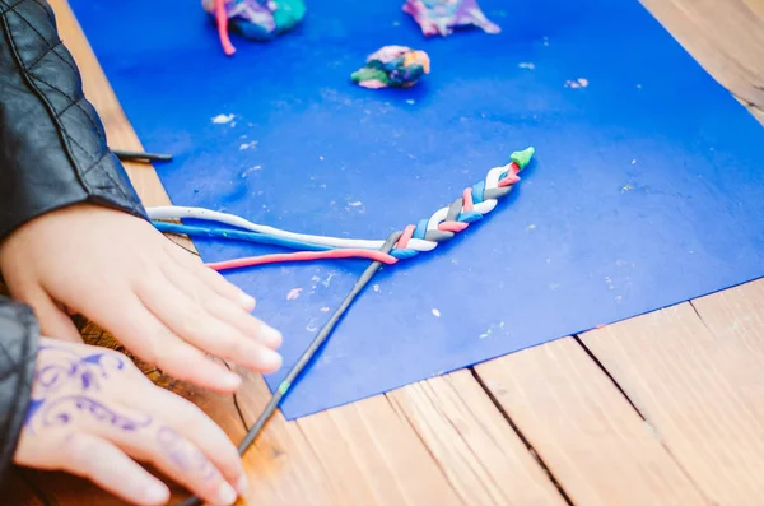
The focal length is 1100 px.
deeper of the spot at x=55, y=168 and the spot at x=157, y=100 ... The spot at x=157, y=100
the lump of colorful play dough at x=392, y=68 camera distance ... 17.3 inches
estimated depth of the spot at x=718, y=148 ... 17.4 inches
est. distance the lump of colorful play dough at x=392, y=68 to the spot at x=55, y=168 ... 6.1 inches
